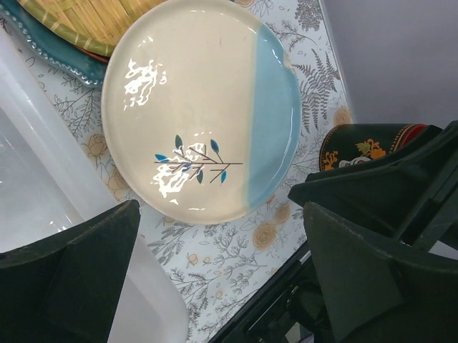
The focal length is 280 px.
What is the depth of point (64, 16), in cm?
20.4
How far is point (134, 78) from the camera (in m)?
0.223
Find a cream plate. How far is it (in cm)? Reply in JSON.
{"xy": [201, 96], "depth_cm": 25.6}
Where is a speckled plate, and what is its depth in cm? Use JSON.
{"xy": [59, 53], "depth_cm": 21.2}
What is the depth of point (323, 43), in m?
0.389
